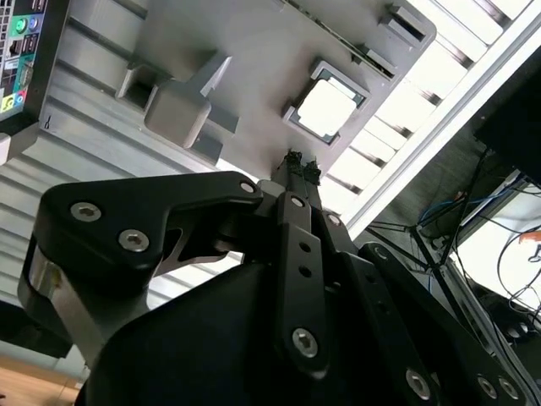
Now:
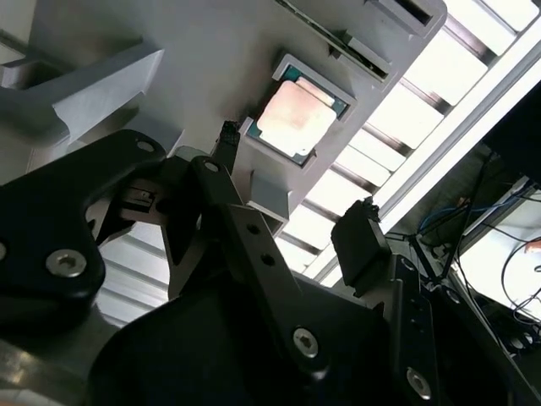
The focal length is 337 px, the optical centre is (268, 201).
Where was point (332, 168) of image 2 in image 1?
[350, 147]
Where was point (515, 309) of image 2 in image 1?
[510, 298]
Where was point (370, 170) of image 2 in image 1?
[380, 149]
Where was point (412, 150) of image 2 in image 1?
[412, 133]
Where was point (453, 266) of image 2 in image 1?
[451, 256]
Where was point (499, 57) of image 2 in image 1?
[475, 62]
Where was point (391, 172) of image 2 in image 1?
[396, 151]
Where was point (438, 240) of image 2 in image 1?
[438, 232]
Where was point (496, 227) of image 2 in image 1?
[492, 219]
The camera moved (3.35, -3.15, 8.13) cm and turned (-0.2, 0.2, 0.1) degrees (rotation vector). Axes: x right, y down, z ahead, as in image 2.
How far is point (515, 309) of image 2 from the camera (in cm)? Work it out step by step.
In image 1: (510, 298)
Lens distortion: small
Without the rotation = (510, 298) rotated by (0.2, -0.2, -0.1) degrees = (508, 296)
Shift in y = 296 − 309 = -13 px
Pixels from centre = 296 − 201 = 95 px
Depth = (focal length × move down − pixels from centre × move ahead) / shift = (337 × (-3.15) − 95 × 8.13) / (-13) = (-1061.55 − 772.35) / (-13) = -1833.9 / (-13) = 141.1 cm
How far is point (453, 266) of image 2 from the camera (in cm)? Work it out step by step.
In image 1: (451, 256)
Lens distortion: small
Without the rotation = (451, 256) rotated by (0.2, -0.2, -0.1) degrees = (449, 254)
Shift in y = 254 − 266 = -12 px
Pixels from centre = 254 − 201 = 53 px
Depth = (focal length × move down − pixels from centre × move ahead) / shift = (337 × (-3.15) − 53 × 8.13) / (-12) = (-1061.55 − 430.89) / (-12) = -1492.44 / (-12) = 124.4 cm
